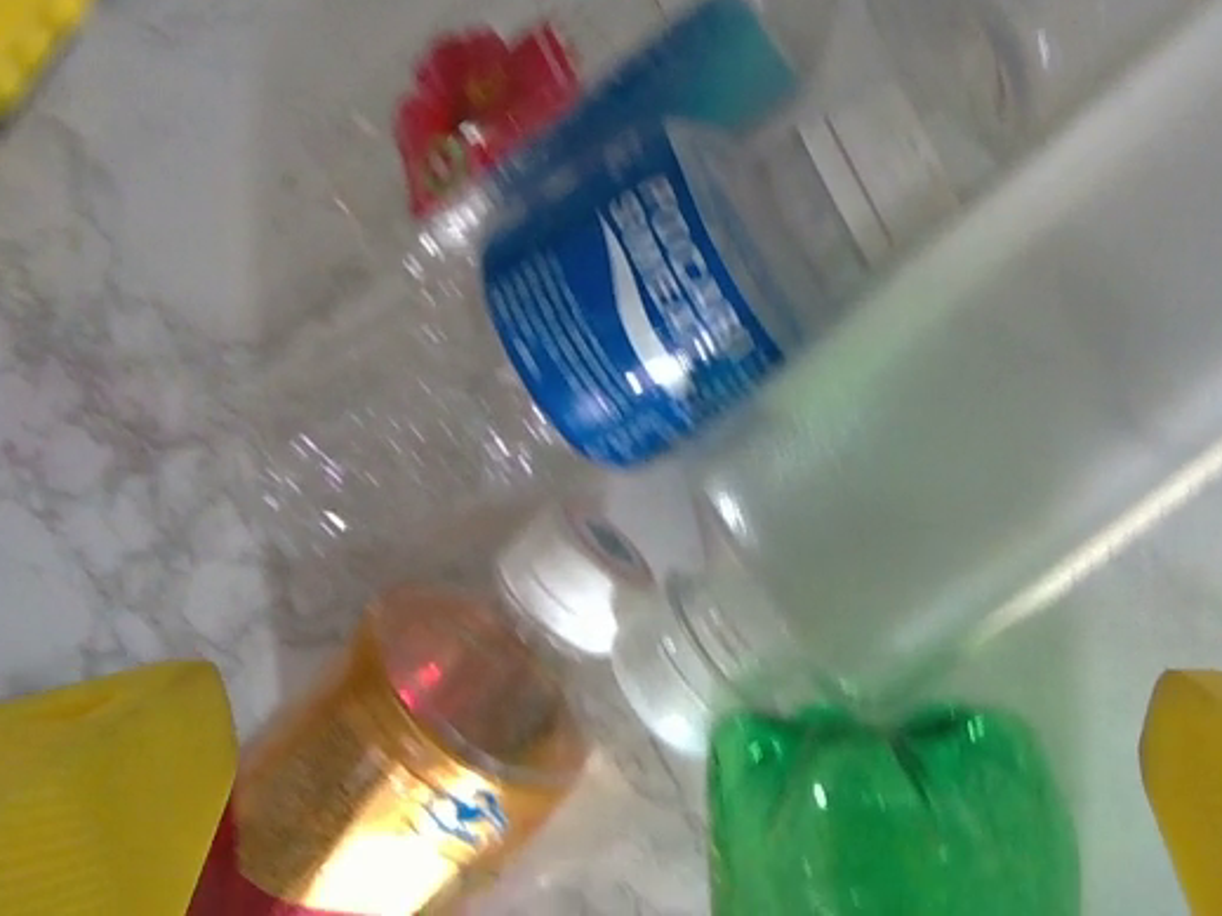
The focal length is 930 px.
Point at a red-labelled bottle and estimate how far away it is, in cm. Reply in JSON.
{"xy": [401, 773], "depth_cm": 16.9}
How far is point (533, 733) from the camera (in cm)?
18.8
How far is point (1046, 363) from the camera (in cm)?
14.9
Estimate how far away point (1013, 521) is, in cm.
14.7
